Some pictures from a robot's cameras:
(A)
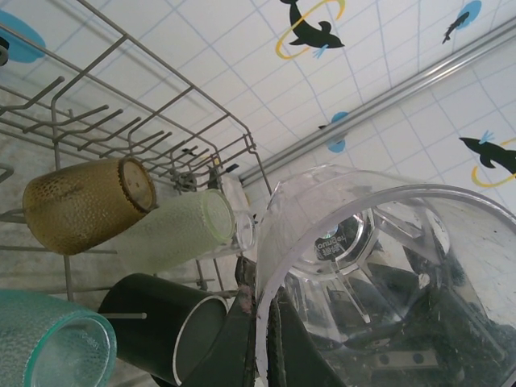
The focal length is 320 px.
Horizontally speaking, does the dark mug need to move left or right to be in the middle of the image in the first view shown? right
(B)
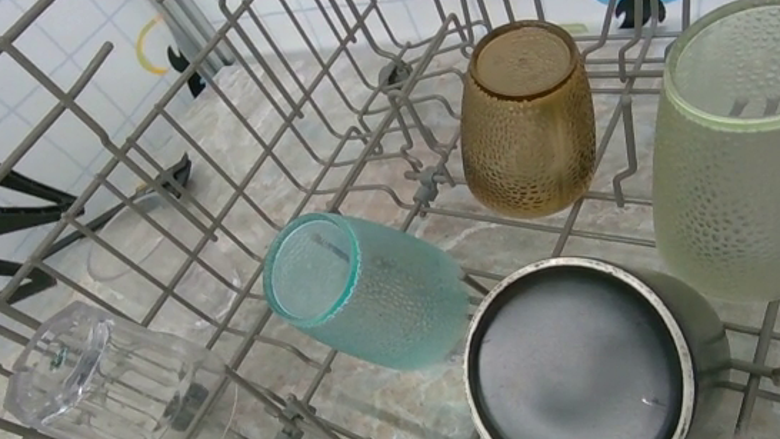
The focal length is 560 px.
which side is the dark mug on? right
